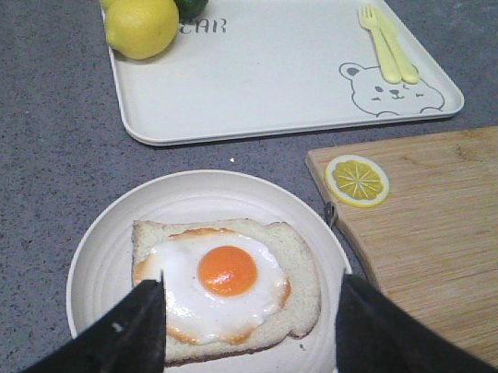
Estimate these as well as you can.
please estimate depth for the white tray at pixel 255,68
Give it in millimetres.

507

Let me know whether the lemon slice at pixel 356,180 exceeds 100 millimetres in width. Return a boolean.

false

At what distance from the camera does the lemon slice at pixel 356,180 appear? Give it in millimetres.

399

